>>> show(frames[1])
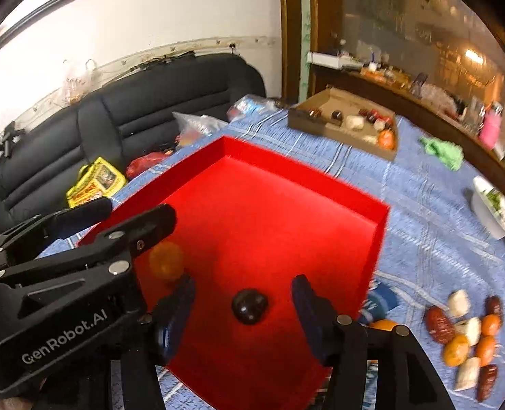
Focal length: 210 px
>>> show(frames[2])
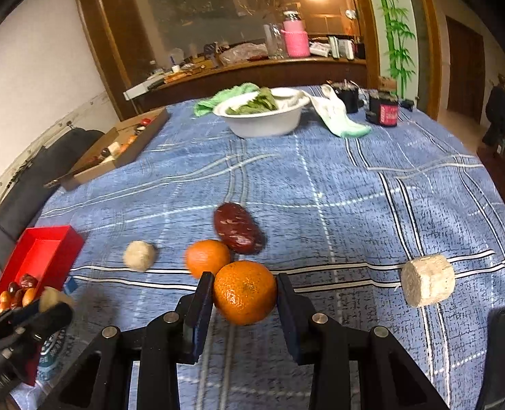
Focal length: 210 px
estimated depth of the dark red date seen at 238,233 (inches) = 6.1
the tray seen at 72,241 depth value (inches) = 7.8
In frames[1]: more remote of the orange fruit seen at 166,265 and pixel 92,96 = pixel 92,96
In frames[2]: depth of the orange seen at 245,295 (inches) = 3.8
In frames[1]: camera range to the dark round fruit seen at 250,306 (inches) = 5.2
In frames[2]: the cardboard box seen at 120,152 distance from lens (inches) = 14.1
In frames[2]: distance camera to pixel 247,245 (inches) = 6.0
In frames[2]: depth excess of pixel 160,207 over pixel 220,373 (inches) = 5.1
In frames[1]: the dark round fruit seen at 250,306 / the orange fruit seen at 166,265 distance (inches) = 2.8
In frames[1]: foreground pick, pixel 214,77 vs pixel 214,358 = pixel 214,358
